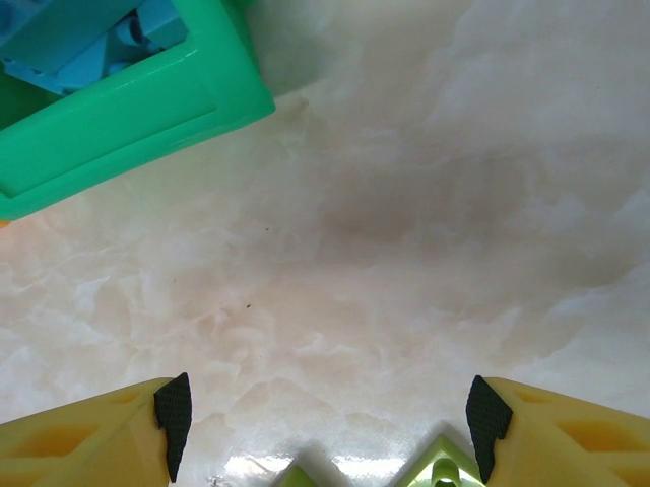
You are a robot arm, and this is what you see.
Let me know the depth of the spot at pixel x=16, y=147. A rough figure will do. 13 centimetres.
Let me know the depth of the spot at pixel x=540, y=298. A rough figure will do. 13 centimetres.
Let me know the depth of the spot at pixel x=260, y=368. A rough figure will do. 16 centimetres.
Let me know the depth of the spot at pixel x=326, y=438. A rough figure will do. 15 centimetres.
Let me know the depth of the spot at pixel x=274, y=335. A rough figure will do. 16 centimetres.
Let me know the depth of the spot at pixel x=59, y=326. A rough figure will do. 19 centimetres.
